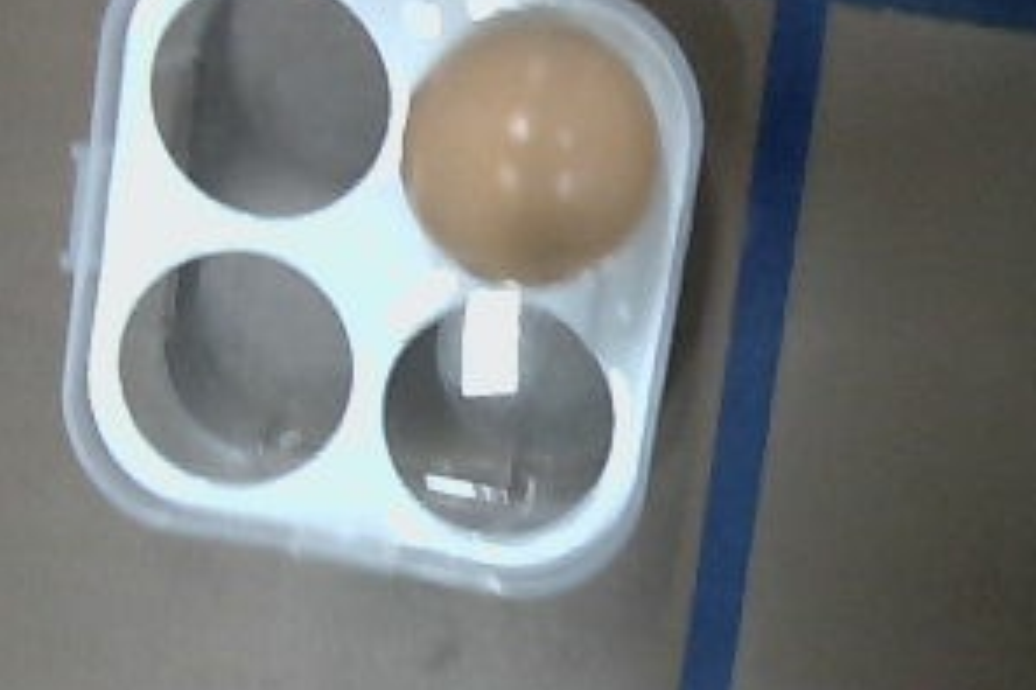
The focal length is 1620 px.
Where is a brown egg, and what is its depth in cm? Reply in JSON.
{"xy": [533, 145], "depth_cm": 23.9}
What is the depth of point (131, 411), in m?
0.279
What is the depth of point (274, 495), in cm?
28.0
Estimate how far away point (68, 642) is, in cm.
31.9
